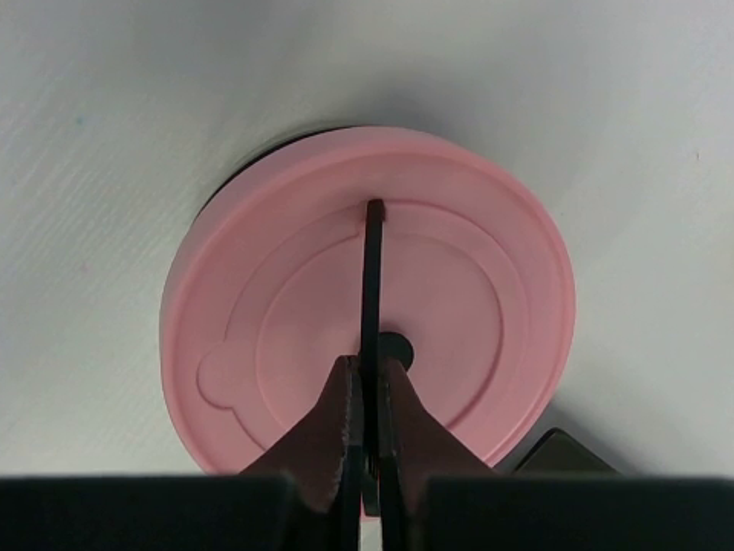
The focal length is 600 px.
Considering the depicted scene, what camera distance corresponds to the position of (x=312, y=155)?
0.468 feet

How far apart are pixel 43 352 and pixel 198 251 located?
128mm

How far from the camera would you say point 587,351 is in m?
0.273

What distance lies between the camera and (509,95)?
230 mm

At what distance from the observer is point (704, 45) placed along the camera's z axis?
0.236 metres

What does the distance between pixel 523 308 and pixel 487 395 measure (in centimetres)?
3.0

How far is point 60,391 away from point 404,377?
17.3 centimetres

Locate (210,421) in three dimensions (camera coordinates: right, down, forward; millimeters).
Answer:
(-42, 39, 161)

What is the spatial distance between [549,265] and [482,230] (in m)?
0.024

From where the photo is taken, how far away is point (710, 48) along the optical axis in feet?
0.778

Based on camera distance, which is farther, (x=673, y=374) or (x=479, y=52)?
(x=673, y=374)

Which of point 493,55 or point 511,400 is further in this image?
point 493,55

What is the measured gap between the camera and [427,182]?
151mm

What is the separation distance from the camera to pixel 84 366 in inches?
9.30

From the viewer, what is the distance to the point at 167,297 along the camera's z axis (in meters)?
0.149

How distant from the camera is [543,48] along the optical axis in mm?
227

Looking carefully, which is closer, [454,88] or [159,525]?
[159,525]

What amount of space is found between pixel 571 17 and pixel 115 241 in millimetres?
189

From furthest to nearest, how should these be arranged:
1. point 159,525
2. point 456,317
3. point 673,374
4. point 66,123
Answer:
point 673,374 > point 66,123 > point 456,317 > point 159,525

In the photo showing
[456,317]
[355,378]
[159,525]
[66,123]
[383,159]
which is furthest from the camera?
[66,123]

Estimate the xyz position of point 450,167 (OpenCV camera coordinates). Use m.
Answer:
(0.021, -0.027, 0.150)

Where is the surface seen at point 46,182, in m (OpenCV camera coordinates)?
(-0.113, -0.033, 0.213)

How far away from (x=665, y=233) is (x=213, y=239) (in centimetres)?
20.6
